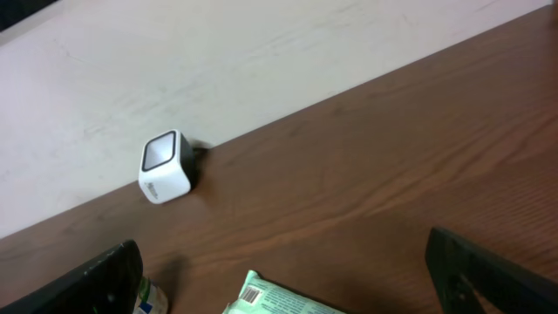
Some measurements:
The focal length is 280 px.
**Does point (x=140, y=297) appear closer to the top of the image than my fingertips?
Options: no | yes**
no

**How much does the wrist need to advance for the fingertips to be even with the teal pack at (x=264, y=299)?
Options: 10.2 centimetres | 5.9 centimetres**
10.2 centimetres

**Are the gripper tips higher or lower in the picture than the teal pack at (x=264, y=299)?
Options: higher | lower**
higher

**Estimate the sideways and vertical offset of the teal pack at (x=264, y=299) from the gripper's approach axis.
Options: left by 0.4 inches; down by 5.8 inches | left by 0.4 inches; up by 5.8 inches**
left by 0.4 inches; down by 5.8 inches

